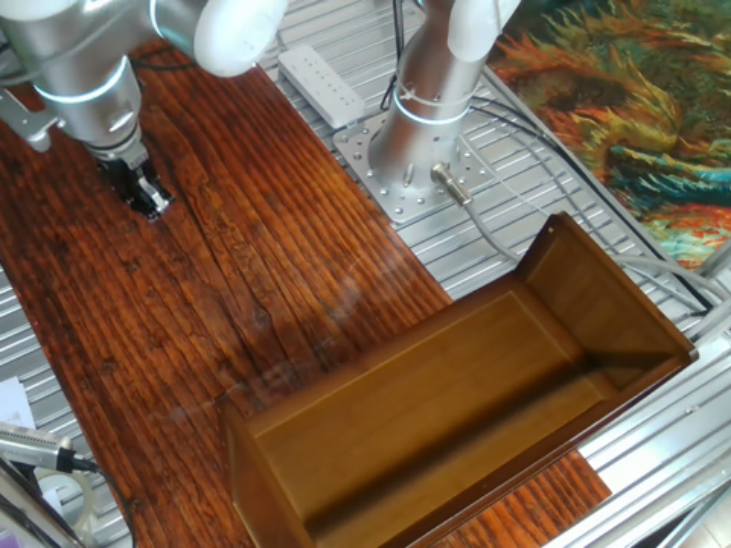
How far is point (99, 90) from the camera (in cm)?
70.6
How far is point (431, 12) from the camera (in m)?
0.96
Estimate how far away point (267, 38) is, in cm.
65.9
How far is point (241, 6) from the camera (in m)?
0.61
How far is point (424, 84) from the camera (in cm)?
105.3
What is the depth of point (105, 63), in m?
0.68
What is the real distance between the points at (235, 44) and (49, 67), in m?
0.18
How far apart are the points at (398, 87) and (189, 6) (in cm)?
57.0
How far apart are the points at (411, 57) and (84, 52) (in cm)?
56.1
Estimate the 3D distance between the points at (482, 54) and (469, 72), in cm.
3.1
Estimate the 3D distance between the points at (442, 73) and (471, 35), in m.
0.08
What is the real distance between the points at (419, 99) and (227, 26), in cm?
54.4
